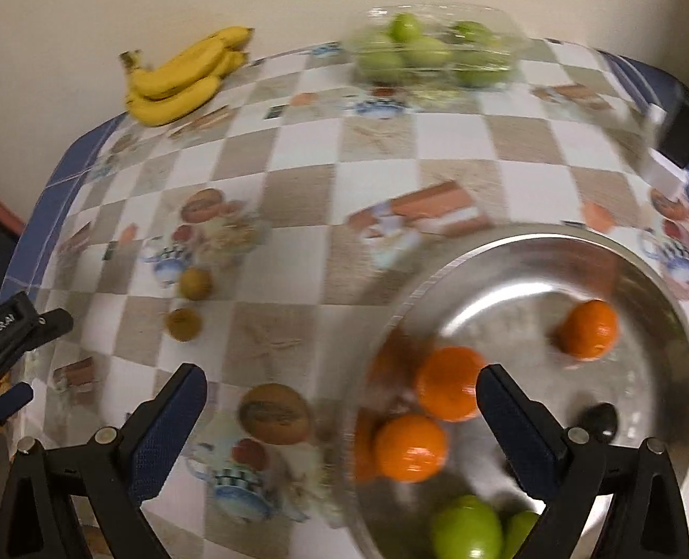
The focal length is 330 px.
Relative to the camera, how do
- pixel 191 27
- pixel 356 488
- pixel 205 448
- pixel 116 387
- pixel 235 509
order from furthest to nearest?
pixel 191 27, pixel 116 387, pixel 205 448, pixel 235 509, pixel 356 488

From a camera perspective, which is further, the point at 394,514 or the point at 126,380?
the point at 126,380

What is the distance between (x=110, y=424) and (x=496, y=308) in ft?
1.055

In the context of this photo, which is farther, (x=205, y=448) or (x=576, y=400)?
(x=205, y=448)

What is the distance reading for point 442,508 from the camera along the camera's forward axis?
0.135 m

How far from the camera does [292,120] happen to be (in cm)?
30.2

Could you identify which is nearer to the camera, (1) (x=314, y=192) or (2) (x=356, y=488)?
(2) (x=356, y=488)

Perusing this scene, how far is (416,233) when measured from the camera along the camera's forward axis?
21.9 centimetres

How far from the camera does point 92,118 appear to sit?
480mm

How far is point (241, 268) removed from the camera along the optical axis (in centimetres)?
24.3

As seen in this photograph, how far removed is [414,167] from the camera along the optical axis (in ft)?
0.795

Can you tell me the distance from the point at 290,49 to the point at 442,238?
385 millimetres

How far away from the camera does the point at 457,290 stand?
0.178 m

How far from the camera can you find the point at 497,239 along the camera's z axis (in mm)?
170

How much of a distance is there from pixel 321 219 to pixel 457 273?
0.114 m

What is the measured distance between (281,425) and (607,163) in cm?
33.8

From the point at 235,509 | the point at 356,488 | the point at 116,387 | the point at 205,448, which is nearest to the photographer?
the point at 356,488

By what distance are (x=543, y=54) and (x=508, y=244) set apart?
0.329 meters

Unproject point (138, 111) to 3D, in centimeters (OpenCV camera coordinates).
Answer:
(-30.8, -25.0, 36.5)

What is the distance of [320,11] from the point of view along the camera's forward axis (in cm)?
33.0

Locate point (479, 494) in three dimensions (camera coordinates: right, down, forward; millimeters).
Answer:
(78, 124, 145)

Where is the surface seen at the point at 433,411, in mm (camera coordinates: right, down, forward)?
(45, 67, 152)

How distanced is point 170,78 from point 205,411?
41.5cm
